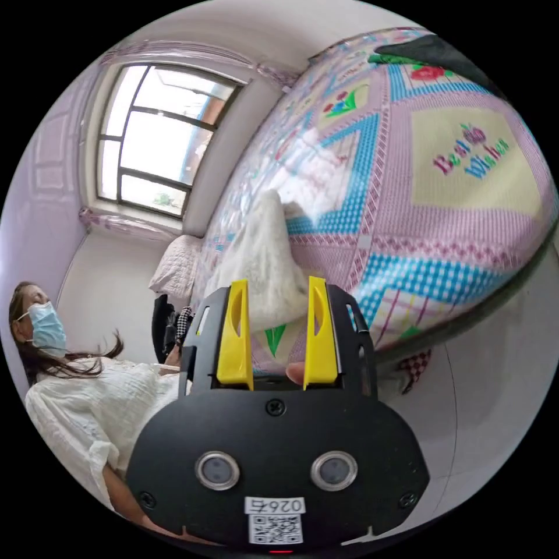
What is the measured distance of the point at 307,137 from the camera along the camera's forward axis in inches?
15.71

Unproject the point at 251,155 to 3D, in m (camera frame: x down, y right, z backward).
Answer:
(-0.978, -0.214, -1.033)

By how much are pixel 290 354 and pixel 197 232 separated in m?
2.64

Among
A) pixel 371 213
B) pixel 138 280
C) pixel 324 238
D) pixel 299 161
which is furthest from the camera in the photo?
pixel 138 280

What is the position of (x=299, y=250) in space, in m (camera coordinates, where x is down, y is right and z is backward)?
(-0.068, 0.039, -0.330)

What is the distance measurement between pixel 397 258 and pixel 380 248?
0.03 m

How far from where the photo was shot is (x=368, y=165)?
0.691ft

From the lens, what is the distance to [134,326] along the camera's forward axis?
5.885 feet

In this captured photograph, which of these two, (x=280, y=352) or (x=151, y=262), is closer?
(x=280, y=352)

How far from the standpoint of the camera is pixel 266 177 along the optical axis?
0.61m

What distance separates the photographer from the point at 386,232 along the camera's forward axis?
18.5cm

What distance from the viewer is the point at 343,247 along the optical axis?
0.24 m

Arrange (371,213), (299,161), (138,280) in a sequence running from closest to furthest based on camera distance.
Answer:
(371,213) < (299,161) < (138,280)

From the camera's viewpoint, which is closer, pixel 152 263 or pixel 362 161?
pixel 362 161

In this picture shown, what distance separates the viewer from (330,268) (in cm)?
26.0

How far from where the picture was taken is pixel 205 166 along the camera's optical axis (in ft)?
5.21

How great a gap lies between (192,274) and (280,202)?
206.1 centimetres

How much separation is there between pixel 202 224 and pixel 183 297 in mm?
1126

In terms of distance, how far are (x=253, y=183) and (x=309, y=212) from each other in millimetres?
592

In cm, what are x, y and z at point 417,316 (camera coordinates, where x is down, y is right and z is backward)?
(3.5, 14.9, -14.0)

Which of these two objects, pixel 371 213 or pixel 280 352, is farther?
pixel 280 352

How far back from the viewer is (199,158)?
1.66 meters

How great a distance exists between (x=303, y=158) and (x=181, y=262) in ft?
7.20
